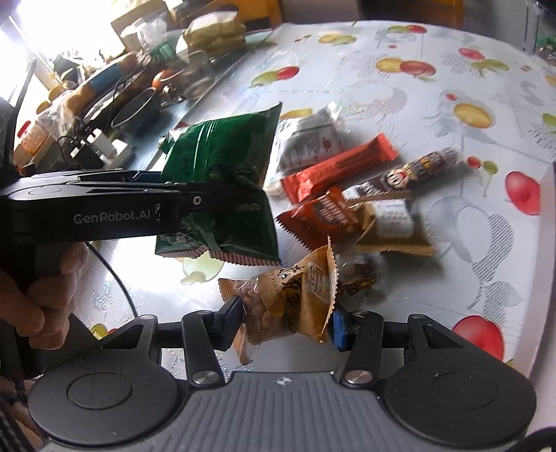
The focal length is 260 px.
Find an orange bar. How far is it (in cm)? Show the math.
Location: (341, 167)
Opposite edges: (333, 156), (345, 180)
Size in pixels = sqrt((345 - 333)^2 + (180 - 156)^2) = 27 px
Actual size ≈ 2.7 cm
Distance = focal length * actual size / size in pixels = 260 * 2.7 / 27 = 26.0 cm
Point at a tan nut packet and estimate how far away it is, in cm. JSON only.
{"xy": [295, 296], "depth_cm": 12.6}
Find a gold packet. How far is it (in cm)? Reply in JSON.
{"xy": [393, 229], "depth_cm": 18.2}
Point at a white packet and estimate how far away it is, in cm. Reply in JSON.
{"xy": [309, 143], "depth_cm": 26.3}
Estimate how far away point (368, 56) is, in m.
0.355
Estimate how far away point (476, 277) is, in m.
0.168
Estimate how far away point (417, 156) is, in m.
0.237
